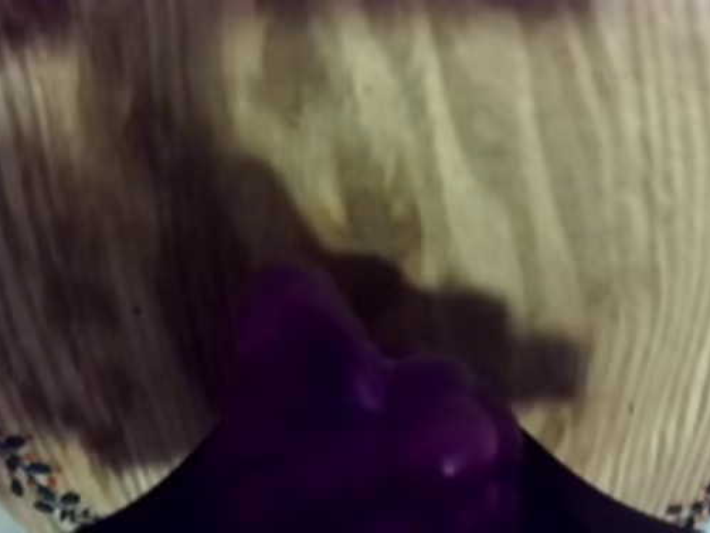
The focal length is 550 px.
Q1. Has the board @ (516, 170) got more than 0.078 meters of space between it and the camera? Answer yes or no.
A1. Yes

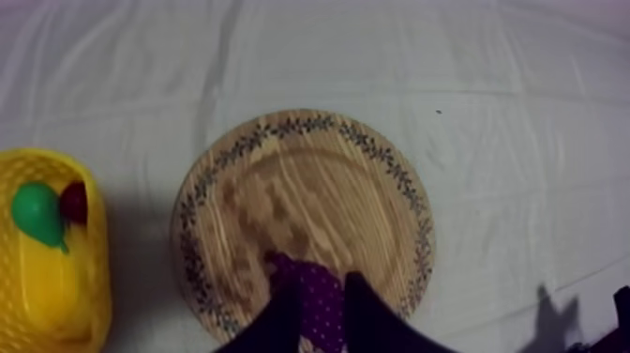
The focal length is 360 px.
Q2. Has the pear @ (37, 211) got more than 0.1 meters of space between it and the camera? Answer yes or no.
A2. Yes

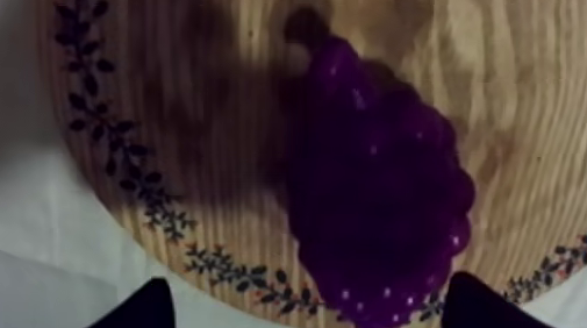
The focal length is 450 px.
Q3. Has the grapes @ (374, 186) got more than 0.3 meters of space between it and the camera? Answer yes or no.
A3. No

